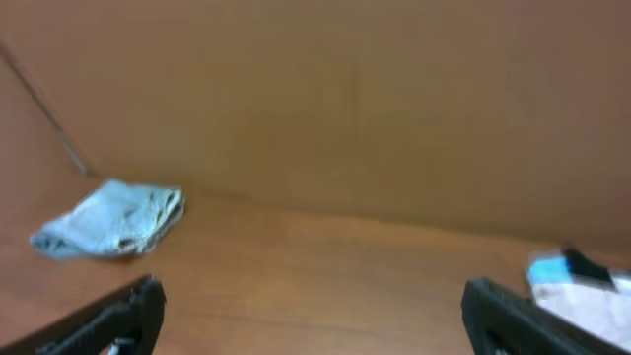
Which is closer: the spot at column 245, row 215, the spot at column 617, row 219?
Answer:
The spot at column 617, row 219.
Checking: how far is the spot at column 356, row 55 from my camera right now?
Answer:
0.500 metres.
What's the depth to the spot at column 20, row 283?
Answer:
0.666 metres.
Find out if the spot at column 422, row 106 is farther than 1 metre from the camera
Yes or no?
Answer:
No.
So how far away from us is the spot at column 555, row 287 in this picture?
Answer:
0.476 metres.
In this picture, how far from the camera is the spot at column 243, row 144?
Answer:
0.697 metres.
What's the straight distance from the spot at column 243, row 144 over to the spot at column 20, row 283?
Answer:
0.549 metres.
